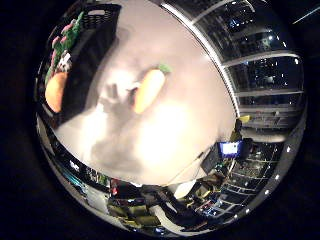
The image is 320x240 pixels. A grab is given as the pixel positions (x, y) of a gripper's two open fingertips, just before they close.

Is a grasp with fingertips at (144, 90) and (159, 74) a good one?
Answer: No

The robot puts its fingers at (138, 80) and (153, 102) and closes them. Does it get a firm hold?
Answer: Yes

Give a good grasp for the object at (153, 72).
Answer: [[138, 78], [155, 100]]

